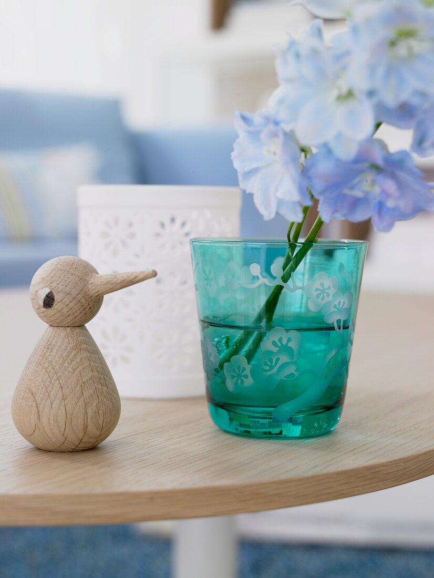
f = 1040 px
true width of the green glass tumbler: 2.9 inches
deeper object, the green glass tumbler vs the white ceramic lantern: The white ceramic lantern
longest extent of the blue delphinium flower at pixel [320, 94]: 2.1 inches
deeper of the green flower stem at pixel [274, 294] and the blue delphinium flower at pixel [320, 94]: The green flower stem
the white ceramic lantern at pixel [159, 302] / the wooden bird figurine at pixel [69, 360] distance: 4.9 inches
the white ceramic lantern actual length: 4.8 inches
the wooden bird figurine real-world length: 3.5 inches
